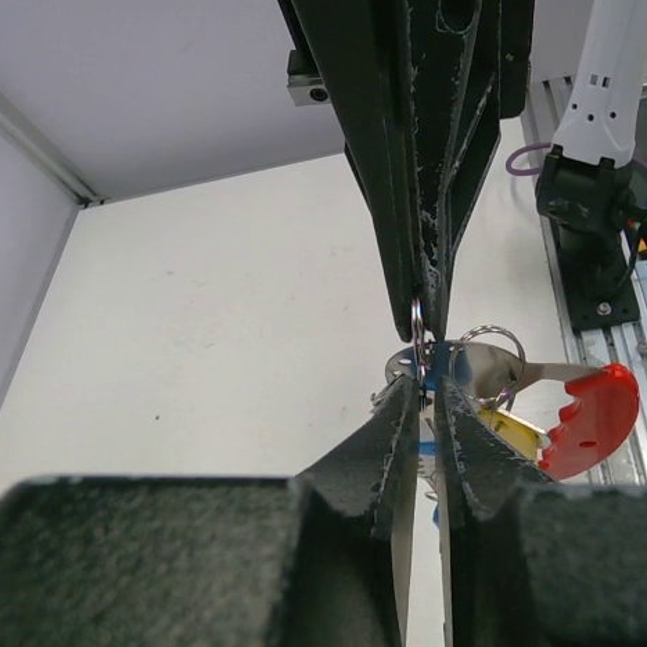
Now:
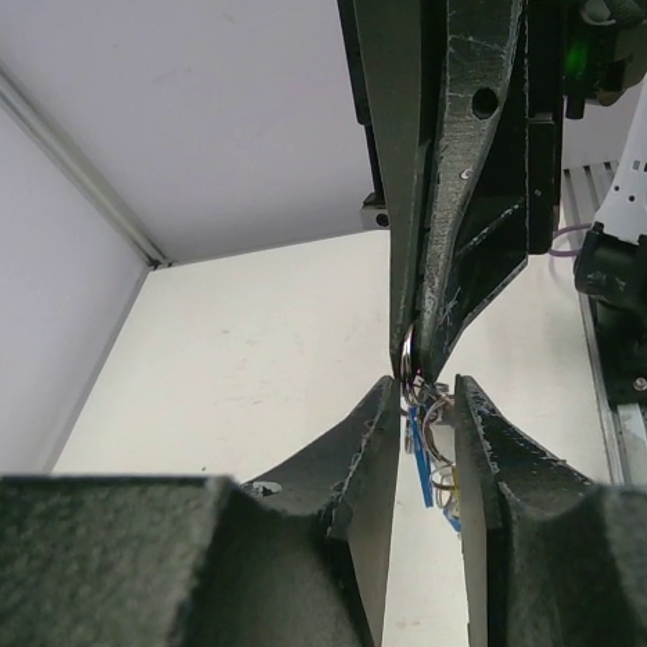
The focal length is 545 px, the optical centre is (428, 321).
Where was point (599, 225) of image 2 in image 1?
[558, 147]
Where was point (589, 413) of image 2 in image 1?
[553, 340]
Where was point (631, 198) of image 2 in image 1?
[589, 117]
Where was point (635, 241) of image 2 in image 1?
[596, 163]
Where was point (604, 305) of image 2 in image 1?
[567, 229]
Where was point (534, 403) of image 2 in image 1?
[497, 333]
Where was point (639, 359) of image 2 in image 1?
[602, 284]
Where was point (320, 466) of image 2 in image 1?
on the gripper
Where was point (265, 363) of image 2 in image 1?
[215, 304]
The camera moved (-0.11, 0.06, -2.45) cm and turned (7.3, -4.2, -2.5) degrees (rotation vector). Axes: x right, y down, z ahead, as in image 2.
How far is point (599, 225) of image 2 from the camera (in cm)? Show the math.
In image 1: (558, 147)
Lens distortion: small
Corrected for the turn = (558, 147) rotated by (-7.3, 4.2, 2.5) degrees = (602, 225)
Shift in x = 602 - 599 = 3 px, too small to triangulate
Depth ≈ 51.9 cm
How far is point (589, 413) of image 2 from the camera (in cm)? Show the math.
In image 1: (553, 340)
Lens distortion: small
Corrected for the turn = (553, 340) rotated by (-7.3, 4.2, 2.5) degrees = (595, 418)
Shift in x = 595 - 589 = 6 px, too small to triangulate
Depth ≈ 56.8 cm
